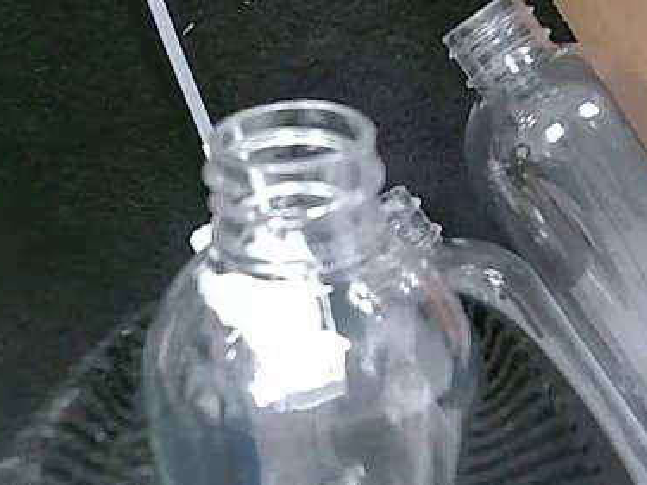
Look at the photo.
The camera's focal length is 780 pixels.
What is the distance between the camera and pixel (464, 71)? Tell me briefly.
Pixel (464, 71) sits about 6.6 in away.
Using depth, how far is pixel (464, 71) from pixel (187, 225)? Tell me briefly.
About 2.8 in apart.
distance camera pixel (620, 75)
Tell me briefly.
The camera is 6.1 in from pixel (620, 75).
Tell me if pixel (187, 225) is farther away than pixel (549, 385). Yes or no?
Yes.
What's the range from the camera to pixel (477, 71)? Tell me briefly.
I'd estimate 6.4 in.
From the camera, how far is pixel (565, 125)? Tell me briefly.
It's 6.0 in away.
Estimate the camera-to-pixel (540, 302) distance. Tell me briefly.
6.5 in or so.
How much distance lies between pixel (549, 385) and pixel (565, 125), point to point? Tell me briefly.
About 2.6 in, straight-line.
